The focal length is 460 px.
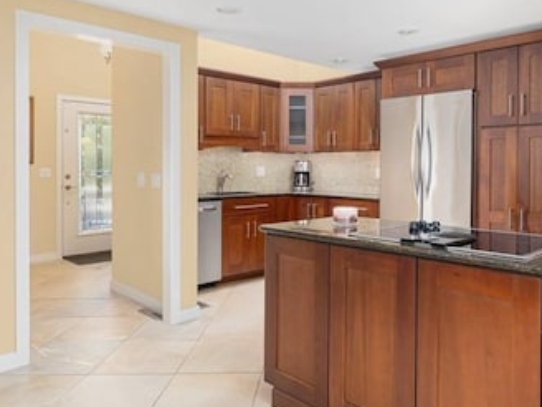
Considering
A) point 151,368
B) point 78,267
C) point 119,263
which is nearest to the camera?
point 151,368

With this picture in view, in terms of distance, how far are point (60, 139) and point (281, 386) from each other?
5182 mm

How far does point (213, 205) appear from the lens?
476 cm

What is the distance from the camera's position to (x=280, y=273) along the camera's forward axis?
7.69ft

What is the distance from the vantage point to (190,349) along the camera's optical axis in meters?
3.31

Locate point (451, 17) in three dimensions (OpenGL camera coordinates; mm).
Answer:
(1294, 1328, -3073)

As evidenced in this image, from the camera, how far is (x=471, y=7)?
285cm

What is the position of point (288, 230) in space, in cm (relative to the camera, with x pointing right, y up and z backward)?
(10, -13, -226)

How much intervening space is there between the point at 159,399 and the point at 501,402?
1815mm

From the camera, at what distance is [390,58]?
4.30 metres

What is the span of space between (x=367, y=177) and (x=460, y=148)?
1654mm

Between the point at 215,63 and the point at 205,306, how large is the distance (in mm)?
2887

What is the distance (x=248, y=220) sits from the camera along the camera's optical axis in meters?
5.05

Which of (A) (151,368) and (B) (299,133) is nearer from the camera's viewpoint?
(A) (151,368)

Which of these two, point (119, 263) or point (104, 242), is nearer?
point (119, 263)

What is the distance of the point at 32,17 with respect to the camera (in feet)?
10.1

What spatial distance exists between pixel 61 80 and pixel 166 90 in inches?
130

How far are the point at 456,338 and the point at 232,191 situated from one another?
4.26 meters

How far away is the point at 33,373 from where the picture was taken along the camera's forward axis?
3.09 meters

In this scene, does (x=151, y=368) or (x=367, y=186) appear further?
(x=367, y=186)

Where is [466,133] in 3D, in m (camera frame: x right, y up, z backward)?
(1.68, 0.60, -3.72)

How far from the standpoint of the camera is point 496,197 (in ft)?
11.8

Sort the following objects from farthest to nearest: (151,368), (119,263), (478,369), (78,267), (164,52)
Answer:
(78,267), (119,263), (164,52), (151,368), (478,369)
